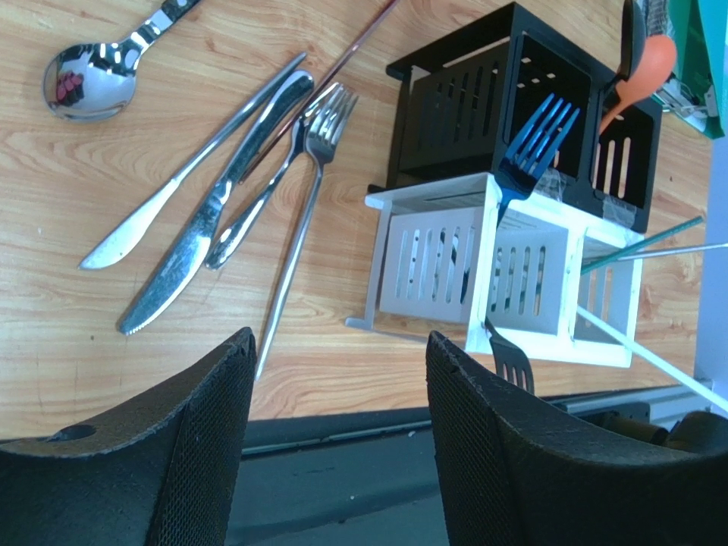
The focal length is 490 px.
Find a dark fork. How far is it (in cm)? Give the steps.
Position in the image: (528, 156)
Edges: (508, 147), (546, 169)
Size in pixels = sqrt((546 - 508)**2 + (169 - 147)**2) = 44 px
Real size ~ 2.6 cm
Distance = focal length * real size / size in pixels = 490 * 2.6 / 44 = 29.0 cm
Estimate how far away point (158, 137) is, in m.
0.315
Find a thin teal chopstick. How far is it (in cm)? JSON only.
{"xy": [643, 243], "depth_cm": 36.9}
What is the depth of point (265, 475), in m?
0.367
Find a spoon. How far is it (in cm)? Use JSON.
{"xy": [90, 73], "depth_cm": 26.3}
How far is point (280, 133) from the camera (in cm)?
35.9
